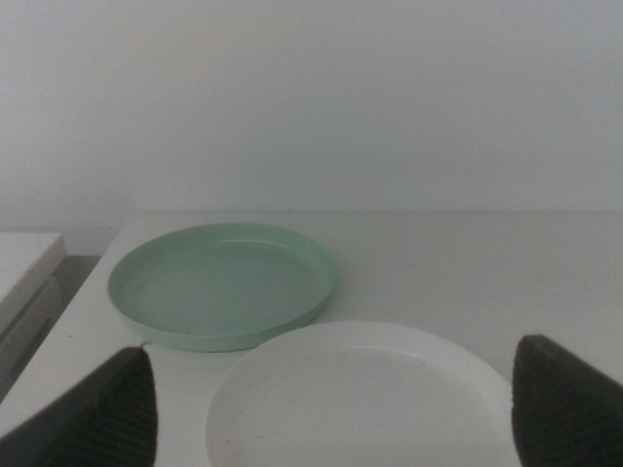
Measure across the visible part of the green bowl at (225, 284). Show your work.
Actual size ≈ 18.0 cm
Edges: (108, 287), (332, 287)
Apparent size = 332 - 108 = 224 px
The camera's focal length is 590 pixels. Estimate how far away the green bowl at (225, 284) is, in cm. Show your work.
Distance = focal length × actual size / apparent size = 590 × 18.0 / 224 = 47.4 cm
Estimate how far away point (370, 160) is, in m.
0.632
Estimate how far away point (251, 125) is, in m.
0.605
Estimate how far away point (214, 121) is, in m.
0.602
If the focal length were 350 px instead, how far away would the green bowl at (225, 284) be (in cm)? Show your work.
Distance = focal length × actual size / apparent size = 350 × 18.0 / 224 = 28.1 cm
